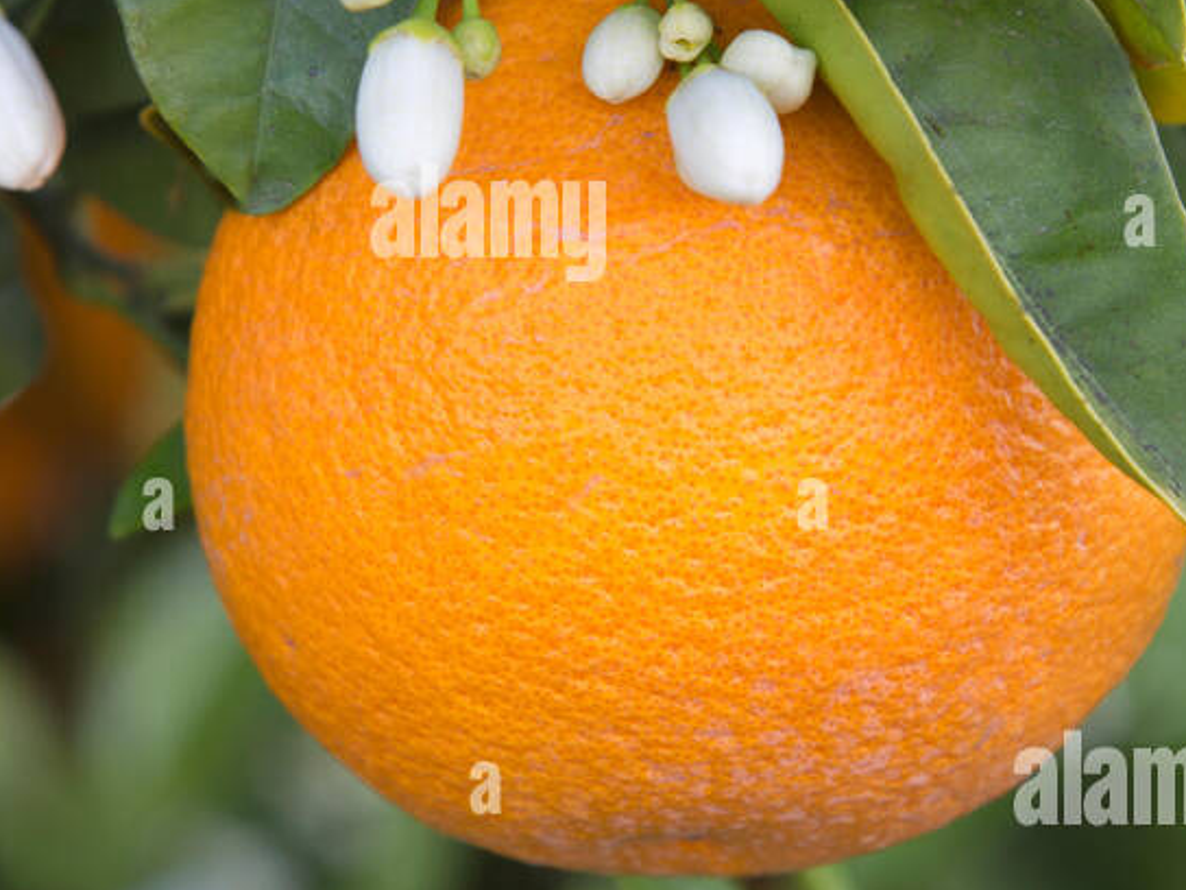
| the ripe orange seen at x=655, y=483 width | 8 cm |
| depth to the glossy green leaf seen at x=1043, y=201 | 22 cm |
